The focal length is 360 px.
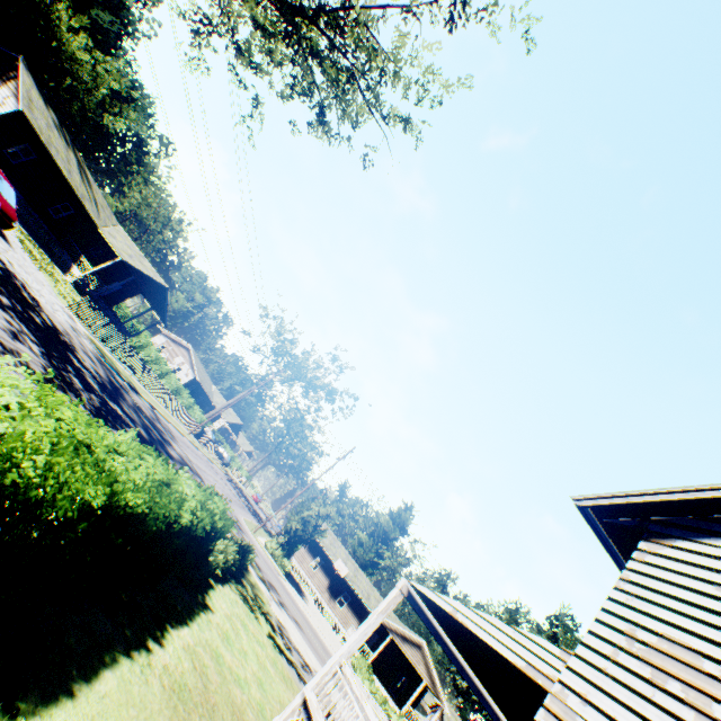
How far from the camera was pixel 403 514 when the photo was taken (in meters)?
57.9

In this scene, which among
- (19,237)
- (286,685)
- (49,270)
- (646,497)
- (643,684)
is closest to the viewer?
(643,684)

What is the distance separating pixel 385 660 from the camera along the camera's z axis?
132 ft

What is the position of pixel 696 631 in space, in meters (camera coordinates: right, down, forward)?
(4.87, 3.92, 5.22)

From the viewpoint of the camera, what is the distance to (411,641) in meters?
37.2

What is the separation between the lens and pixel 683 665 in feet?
16.4

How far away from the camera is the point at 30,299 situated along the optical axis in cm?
1411

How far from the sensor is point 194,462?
89.0 ft

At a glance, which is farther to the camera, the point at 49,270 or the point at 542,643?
the point at 49,270

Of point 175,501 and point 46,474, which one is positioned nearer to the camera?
point 46,474

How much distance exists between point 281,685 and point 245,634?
186 centimetres

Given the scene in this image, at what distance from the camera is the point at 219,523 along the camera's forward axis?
7.92 meters

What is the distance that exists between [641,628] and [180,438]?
30.5 m

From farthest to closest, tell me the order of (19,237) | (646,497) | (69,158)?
(69,158) → (19,237) → (646,497)

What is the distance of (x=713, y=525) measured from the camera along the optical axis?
251 inches

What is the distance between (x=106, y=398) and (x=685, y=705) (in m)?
18.0

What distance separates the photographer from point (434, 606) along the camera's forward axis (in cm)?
922

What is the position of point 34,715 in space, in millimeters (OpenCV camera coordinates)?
(-3112, 3391, 3439)

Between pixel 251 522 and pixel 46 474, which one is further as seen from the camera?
pixel 251 522

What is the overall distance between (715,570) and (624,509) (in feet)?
5.84

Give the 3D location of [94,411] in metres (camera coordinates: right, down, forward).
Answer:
(-8.82, 1.70, 11.93)

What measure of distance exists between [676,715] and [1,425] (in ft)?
26.1

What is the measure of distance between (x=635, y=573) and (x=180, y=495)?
810 cm
